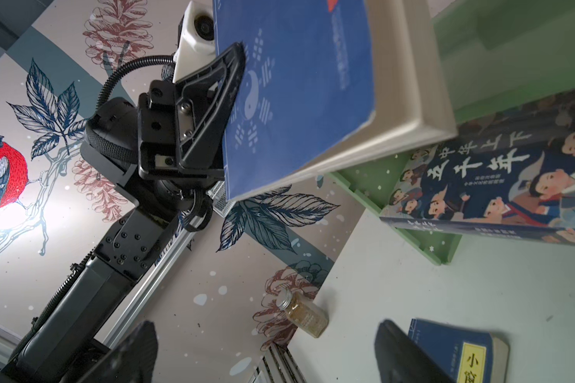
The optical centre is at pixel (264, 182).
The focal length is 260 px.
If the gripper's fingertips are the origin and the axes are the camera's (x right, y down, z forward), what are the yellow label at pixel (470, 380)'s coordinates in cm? (23.8, 16.4, 21.0)
